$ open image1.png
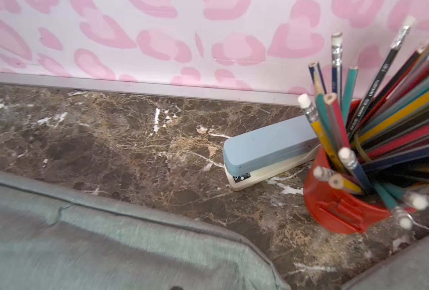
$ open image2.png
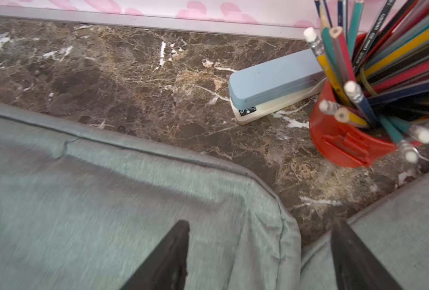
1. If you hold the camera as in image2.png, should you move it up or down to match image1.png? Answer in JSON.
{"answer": "up"}
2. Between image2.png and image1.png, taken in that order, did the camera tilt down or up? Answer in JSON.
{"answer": "up"}
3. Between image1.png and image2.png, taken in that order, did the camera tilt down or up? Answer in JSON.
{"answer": "down"}
